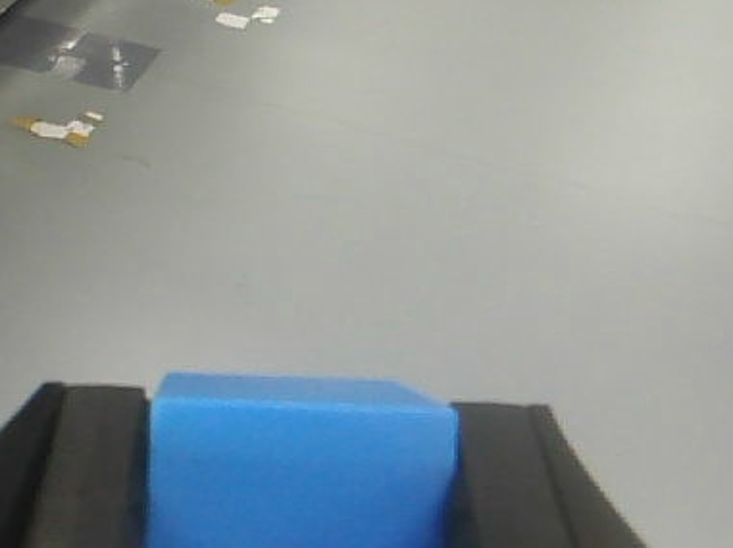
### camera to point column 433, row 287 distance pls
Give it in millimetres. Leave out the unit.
1486

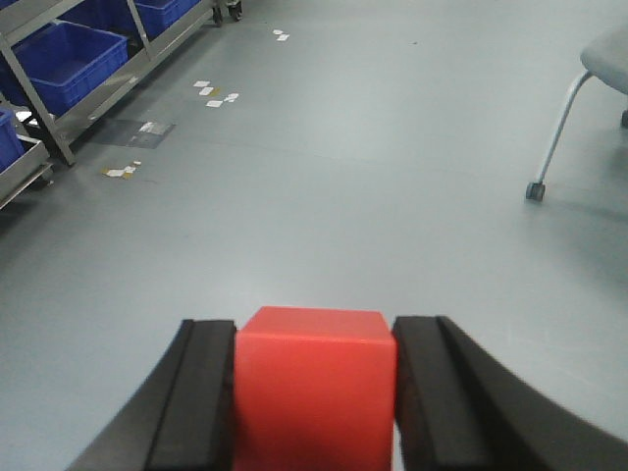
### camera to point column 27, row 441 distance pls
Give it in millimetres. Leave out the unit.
1158

